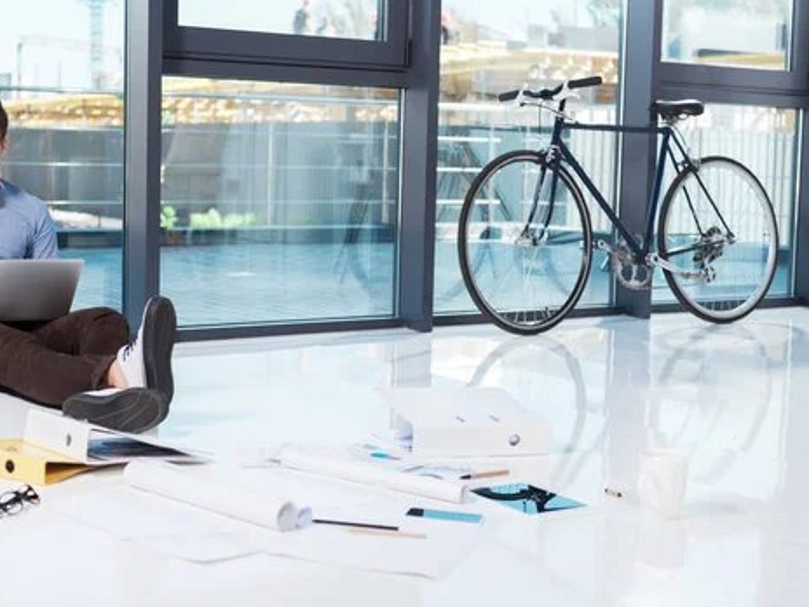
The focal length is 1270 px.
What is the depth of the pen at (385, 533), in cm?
192.9
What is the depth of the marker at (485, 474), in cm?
229.9
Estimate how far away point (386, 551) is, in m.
1.845
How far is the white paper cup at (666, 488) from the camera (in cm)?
204.7
